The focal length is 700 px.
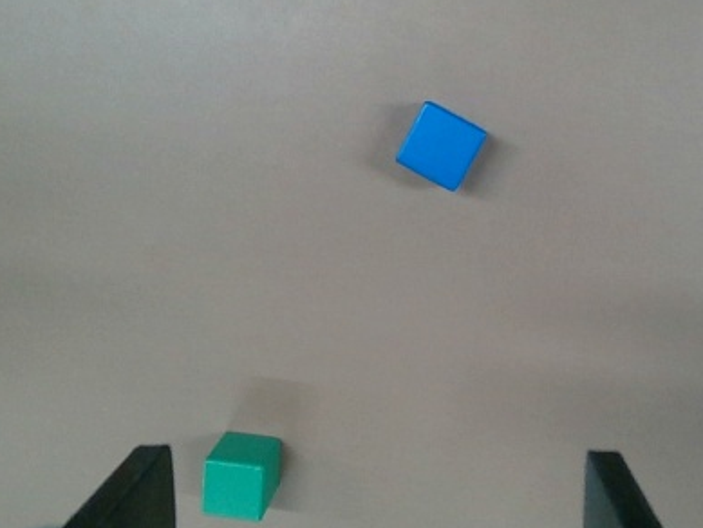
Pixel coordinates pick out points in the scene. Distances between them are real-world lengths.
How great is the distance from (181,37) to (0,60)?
15.1 centimetres

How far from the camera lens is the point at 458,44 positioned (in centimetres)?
52.3

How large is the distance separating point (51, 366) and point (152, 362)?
90mm

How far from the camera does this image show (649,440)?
56.9cm

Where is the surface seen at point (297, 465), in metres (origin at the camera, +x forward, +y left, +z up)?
(0.626, 0.045, -0.173)

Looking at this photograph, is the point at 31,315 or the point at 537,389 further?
the point at 31,315

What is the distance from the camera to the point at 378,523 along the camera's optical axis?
0.63m

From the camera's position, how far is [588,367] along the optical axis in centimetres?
56.4

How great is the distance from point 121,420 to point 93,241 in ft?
0.52

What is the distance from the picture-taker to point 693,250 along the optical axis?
52.9 centimetres

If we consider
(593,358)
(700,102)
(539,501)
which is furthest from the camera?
(539,501)

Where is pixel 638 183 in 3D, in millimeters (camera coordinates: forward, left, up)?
(525, -226, 63)

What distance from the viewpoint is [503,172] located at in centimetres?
54.1

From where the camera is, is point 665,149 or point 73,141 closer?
point 665,149

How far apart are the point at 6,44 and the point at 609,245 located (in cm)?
51.0

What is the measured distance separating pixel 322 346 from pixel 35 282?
24.9 centimetres

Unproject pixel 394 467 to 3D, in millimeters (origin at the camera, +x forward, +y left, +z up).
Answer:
(612, -39, -173)

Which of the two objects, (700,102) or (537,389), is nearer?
(700,102)

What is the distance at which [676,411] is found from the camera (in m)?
0.56

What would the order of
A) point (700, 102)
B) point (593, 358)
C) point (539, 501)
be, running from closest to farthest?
point (700, 102) → point (593, 358) → point (539, 501)

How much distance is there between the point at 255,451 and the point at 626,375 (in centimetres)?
31.1

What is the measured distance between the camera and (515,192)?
542mm

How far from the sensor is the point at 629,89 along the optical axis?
0.51 m
